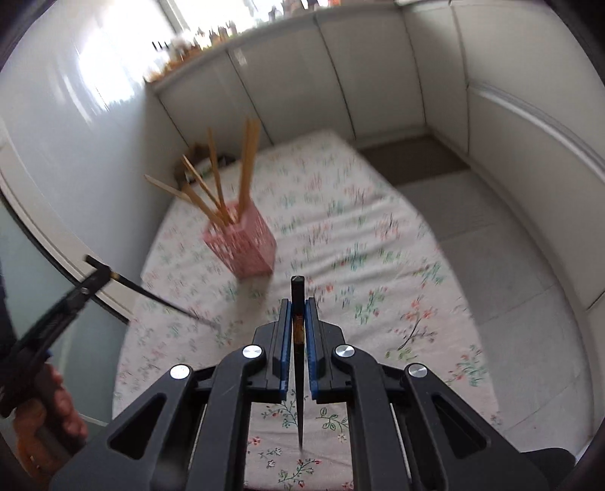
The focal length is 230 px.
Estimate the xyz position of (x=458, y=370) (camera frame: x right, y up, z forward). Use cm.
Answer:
(16.0, -12.0, 16.8)

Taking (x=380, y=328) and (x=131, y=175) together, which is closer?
(x=380, y=328)

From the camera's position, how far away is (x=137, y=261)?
1.974 ft

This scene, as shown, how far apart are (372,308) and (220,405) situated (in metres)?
0.24

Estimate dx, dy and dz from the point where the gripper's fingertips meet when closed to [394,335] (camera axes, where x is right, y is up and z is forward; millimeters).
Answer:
(103, -56, 96)

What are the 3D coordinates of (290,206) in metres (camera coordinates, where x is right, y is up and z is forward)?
(-0.016, 0.086, 0.453)

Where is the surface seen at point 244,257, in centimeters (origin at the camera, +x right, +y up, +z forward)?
(-7.8, -1.0, 33.2)

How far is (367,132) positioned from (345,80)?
28.6 cm

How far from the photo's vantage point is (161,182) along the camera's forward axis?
787 millimetres

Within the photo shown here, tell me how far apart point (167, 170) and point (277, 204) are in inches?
26.47

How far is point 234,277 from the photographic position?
37.7 cm

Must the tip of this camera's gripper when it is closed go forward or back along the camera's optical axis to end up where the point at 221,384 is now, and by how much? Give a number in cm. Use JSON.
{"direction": "back", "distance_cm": 7.4}

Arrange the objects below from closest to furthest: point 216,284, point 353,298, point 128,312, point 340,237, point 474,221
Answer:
1. point 353,298
2. point 340,237
3. point 216,284
4. point 128,312
5. point 474,221

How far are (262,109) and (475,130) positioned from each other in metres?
0.89

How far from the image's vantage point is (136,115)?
65.1cm

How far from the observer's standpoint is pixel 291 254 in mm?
364

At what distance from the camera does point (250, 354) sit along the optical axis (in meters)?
0.07

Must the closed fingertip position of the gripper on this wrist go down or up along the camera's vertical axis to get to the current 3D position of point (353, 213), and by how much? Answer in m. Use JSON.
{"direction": "up", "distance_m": 0.098}

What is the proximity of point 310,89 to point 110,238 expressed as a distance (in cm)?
95.7

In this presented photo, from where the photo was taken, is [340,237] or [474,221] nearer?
[340,237]

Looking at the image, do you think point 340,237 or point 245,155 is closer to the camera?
point 245,155

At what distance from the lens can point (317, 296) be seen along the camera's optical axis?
0.30 m

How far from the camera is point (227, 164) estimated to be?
0.83m

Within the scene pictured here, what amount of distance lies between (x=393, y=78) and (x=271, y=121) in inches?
24.03

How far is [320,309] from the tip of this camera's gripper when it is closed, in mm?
160

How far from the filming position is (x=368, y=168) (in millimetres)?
465

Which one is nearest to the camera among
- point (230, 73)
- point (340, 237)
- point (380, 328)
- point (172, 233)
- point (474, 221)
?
point (380, 328)
